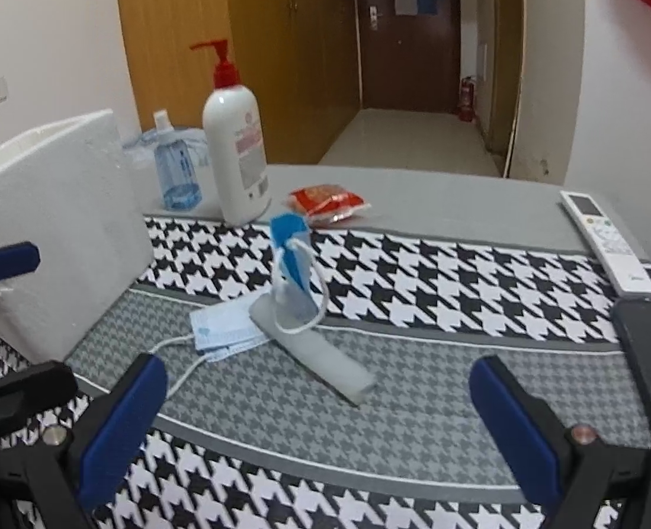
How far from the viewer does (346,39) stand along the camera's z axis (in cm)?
278.4

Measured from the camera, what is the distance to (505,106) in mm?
2248

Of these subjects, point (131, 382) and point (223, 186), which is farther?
point (223, 186)

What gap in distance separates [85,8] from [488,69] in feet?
9.00

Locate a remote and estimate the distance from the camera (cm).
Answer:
[605,234], 29.5 cm

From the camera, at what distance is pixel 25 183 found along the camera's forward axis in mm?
185

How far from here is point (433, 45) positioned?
9.894 feet

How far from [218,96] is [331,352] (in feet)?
0.84

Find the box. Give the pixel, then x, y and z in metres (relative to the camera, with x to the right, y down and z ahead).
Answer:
(45, 228), at (-0.208, -0.025, 0.210)

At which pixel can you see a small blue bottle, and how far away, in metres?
[175, 169], 0.403 metres

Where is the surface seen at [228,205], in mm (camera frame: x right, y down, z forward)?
(-102, -61, 369)

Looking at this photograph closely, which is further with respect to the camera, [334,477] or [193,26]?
[193,26]

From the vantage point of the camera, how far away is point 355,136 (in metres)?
2.91

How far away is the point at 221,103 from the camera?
0.31 meters

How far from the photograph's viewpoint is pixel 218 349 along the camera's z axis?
0.25 meters

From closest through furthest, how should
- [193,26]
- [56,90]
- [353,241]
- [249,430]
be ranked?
[249,430] → [353,241] → [56,90] → [193,26]

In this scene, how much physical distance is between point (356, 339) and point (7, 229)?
26.2 cm

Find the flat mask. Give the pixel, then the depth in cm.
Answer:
[225, 327], 25.5 cm

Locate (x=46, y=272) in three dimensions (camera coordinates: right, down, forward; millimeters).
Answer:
(-211, 8, 215)

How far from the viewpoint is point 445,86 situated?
127.54 inches

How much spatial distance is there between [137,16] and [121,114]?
47.1cm
